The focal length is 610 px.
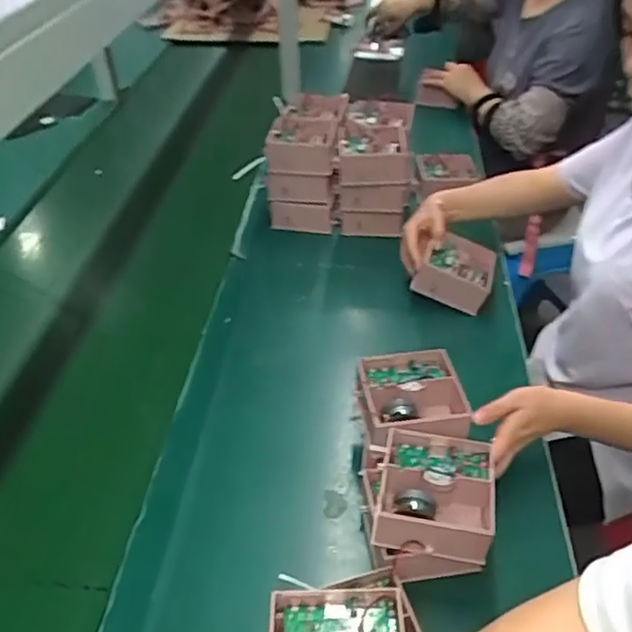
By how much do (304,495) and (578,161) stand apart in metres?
0.601

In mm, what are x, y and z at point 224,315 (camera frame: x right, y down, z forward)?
(-127, 1, 848)

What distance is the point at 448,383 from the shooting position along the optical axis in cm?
63.0

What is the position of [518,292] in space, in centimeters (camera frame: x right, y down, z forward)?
(48.9, -5.6, 145.8)

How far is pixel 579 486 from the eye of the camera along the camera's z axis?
84.1 cm

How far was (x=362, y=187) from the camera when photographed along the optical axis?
0.972m

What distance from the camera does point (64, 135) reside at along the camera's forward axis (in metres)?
1.467

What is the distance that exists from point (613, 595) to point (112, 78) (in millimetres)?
1525

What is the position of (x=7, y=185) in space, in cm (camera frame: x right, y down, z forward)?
(-68.4, -28.6, 138.8)

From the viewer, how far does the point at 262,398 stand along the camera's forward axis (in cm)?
80.2

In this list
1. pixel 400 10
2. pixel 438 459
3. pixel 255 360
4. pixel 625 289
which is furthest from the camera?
pixel 400 10

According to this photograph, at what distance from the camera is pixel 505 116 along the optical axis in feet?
4.080

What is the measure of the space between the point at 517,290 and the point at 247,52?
1080 mm

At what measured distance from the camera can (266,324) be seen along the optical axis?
2.807 ft

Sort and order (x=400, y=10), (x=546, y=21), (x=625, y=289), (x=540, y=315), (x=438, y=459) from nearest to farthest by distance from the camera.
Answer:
(x=438, y=459) < (x=625, y=289) < (x=546, y=21) < (x=400, y=10) < (x=540, y=315)

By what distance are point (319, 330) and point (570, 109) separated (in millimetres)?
688

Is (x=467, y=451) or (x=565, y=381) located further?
(x=565, y=381)

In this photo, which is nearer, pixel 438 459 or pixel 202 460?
pixel 438 459

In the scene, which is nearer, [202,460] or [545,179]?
[202,460]

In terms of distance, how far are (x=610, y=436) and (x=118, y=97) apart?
1.331m

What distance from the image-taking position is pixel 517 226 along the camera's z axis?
1.355m

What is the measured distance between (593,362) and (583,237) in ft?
0.534

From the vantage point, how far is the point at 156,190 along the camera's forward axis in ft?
4.010
